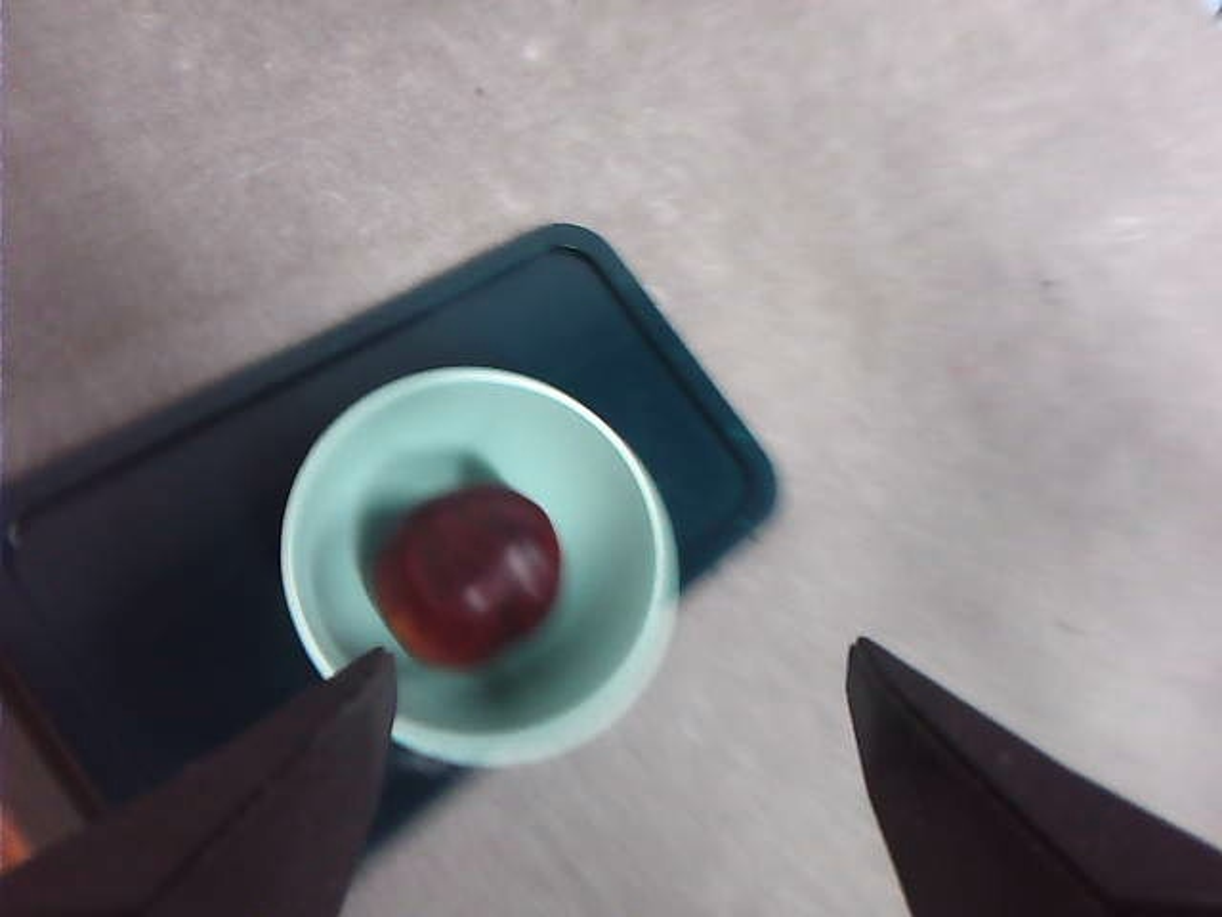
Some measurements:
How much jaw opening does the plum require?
2.5 inches
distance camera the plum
11.3 inches
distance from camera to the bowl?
12.0 inches
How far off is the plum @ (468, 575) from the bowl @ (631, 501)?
2.4 inches
